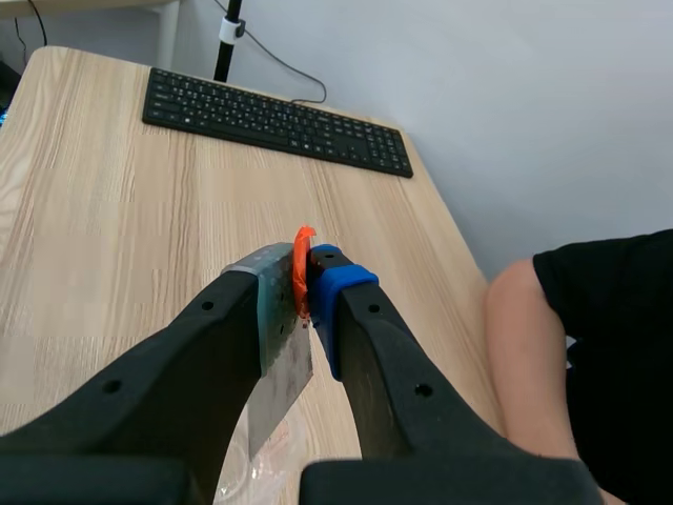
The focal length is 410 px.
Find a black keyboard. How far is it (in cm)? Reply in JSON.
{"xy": [181, 102], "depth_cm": 56.7}
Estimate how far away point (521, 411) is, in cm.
41.5
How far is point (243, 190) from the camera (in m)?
0.522
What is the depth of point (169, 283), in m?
0.399
